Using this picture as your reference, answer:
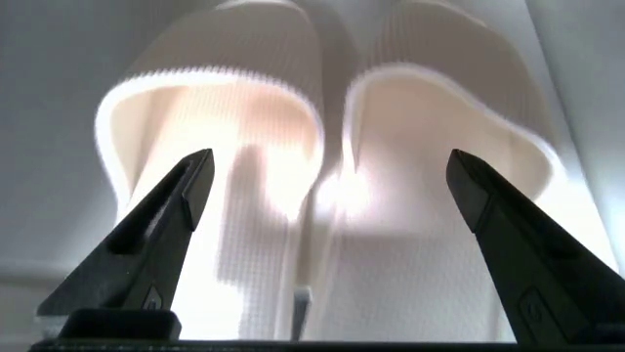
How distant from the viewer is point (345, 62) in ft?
0.76

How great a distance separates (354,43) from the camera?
0.24 m
